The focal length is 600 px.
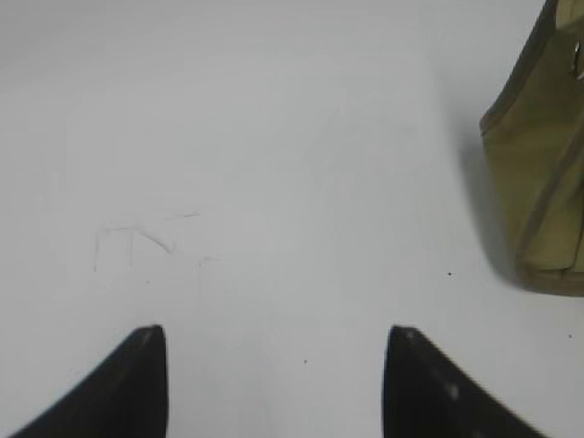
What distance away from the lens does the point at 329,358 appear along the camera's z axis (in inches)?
13.90

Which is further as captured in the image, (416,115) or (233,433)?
(416,115)

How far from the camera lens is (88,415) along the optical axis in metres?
0.083

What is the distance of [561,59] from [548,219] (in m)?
0.092

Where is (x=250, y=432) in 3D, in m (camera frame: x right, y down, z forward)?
(-0.022, 0.114, 0.322)

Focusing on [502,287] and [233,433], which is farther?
[502,287]

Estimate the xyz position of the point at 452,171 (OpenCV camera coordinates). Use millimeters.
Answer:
(122, -36, 460)

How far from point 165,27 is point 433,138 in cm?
29.1

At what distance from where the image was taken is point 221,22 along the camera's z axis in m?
0.598

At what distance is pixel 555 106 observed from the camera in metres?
0.373

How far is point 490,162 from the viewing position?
43.4cm

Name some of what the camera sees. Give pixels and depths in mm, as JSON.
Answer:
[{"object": "bare white table", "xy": [237, 120], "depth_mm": 497}]

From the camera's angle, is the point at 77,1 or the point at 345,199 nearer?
the point at 345,199

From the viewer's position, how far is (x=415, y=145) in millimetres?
479

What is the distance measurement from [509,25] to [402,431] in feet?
1.892

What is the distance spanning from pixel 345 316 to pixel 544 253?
0.408 feet

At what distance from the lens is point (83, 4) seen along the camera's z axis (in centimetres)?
61.9

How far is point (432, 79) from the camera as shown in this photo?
1.764 feet
